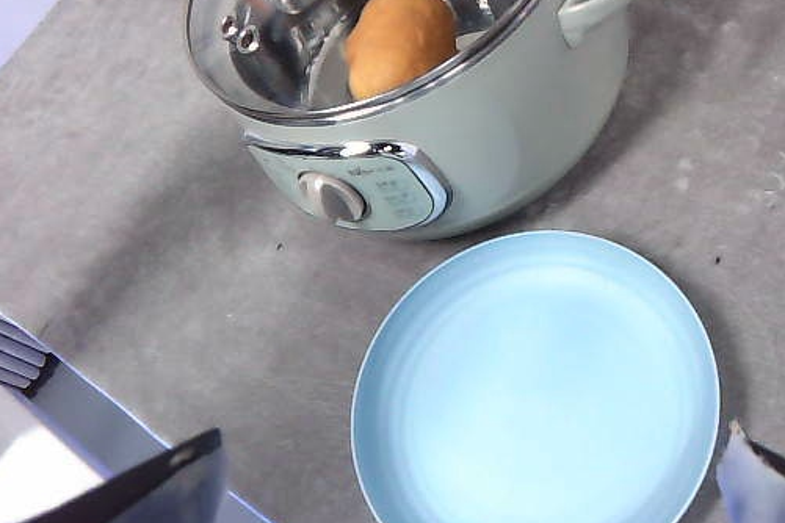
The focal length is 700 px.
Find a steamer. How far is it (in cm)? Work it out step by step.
Location: (495, 143)
Edge pixels: (210, 89), (619, 89)
Size in the image = 619 − 210 = 409 px
Physical size ≈ 23.2 cm
Distance from the camera = focal length × physical size ÷ size in the image = 700 × 23.2 ÷ 409 = 39.7 cm
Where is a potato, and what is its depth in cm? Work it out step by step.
Location: (401, 36)
Edge pixels: (344, 59), (452, 12)
Size in the image = √((452 − 344)² + (59 − 12)²) = 118 px
Physical size ≈ 7.0 cm
Distance from the camera = focal length × physical size ÷ size in the image = 700 × 7.0 ÷ 118 = 41.5 cm
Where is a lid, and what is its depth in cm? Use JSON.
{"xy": [276, 18], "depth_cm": 43.3}
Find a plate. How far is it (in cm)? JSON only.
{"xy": [535, 409], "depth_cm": 39.1}
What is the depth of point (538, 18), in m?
0.338
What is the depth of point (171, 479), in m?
0.107
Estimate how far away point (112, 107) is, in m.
0.654
